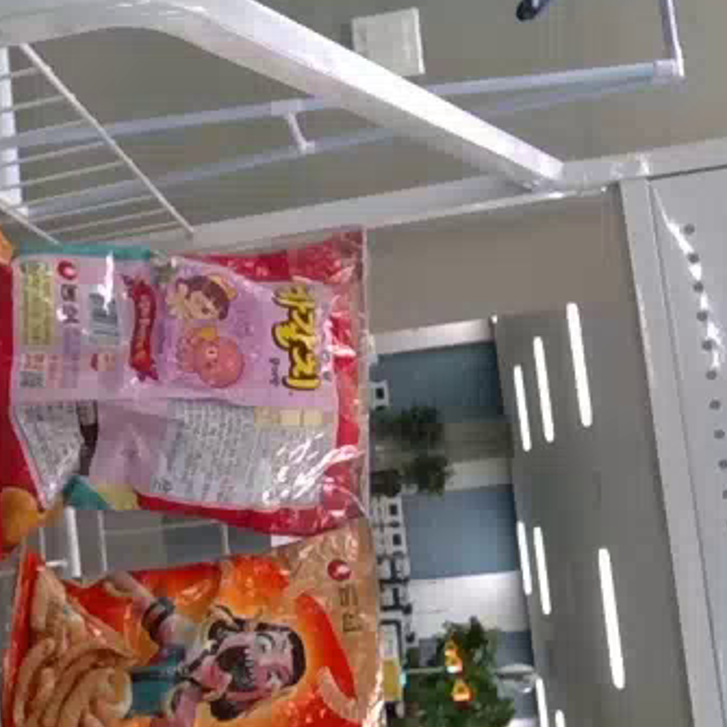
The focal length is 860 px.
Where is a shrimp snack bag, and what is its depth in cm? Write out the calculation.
Location: (189, 697)
Edge pixels: (2, 726), (380, 686)
Apparent size = sqrt((380 - 2)^2 + (726 - 686)^2) = 380 px
Physical size: about 19.8 cm
Distance from the camera = focal length * physical size / apparent size = 860 * 19.8 / 380 = 44.8 cm
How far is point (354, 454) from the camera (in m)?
0.48
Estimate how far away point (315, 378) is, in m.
0.46
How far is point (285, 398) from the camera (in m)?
0.45
